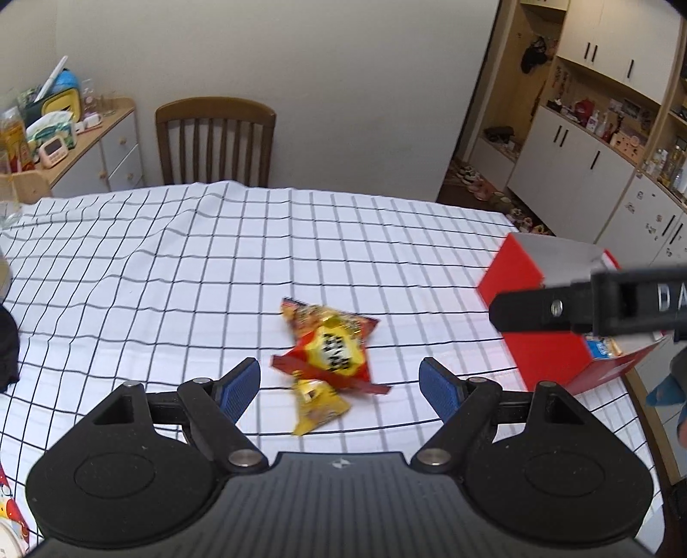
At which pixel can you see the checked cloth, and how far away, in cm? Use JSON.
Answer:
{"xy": [172, 266], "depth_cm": 37.8}

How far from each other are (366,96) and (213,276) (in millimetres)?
966

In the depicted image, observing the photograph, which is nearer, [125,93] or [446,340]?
[446,340]

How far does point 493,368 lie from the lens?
34.9cm

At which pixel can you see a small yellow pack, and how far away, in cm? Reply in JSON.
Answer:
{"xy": [316, 406], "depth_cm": 25.2}

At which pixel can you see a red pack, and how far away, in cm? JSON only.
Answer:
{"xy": [331, 348], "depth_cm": 27.0}

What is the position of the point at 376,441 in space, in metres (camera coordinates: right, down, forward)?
(0.034, 0.143, 0.271)

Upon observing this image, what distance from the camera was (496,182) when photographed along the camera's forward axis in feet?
8.189

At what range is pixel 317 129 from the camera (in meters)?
1.085

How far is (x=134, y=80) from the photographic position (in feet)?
2.498

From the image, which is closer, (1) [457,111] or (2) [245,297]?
(2) [245,297]

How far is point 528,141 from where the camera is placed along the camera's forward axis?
2.025 meters

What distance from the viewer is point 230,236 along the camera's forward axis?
43.7 cm

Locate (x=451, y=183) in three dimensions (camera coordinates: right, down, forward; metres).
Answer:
(0.976, -0.896, 2.590)

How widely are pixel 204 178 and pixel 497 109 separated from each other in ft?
8.938

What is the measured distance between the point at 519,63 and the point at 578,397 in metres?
3.113

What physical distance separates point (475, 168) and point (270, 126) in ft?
8.128

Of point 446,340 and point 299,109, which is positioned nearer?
point 446,340

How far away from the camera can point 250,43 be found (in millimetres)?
800

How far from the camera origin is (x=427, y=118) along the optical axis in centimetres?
111.9
